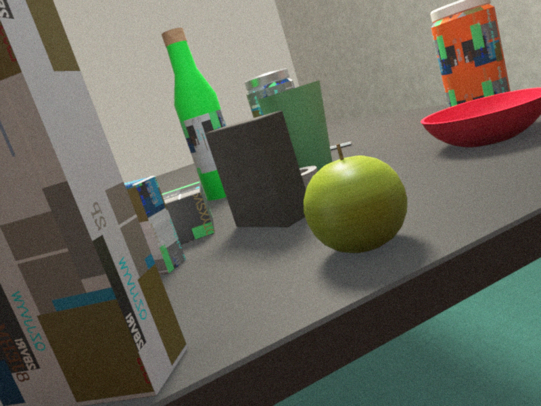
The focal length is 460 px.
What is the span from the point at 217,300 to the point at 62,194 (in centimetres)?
13.4

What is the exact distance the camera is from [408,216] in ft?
1.090

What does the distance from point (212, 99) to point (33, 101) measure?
45.4 centimetres

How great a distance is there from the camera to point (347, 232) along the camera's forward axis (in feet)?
0.884

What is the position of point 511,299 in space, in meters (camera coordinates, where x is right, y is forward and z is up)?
(0.735, 1.403, -0.294)

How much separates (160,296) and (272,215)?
192 mm

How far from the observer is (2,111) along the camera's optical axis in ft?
0.596

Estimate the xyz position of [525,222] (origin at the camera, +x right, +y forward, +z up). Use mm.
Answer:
(150, 271, -11)

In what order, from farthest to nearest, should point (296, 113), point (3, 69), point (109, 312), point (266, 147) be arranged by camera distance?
point (296, 113) → point (266, 147) → point (109, 312) → point (3, 69)

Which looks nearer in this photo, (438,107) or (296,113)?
(296,113)

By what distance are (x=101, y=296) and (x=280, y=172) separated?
22.5cm

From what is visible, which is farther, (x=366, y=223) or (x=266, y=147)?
(x=266, y=147)

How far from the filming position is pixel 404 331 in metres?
0.246

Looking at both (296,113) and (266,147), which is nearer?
(266,147)

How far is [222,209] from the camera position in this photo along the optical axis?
56.2cm

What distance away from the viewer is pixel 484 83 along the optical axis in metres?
0.607

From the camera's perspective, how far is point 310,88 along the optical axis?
0.581 metres

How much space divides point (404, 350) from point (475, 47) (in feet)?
3.163

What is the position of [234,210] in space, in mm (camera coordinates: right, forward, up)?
(-35, 447, -7)

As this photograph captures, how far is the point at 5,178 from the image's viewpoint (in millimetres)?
190

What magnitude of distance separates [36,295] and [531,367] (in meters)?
1.217

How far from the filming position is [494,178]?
0.357 m

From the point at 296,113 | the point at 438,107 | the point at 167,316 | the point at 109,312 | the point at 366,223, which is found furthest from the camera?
the point at 438,107
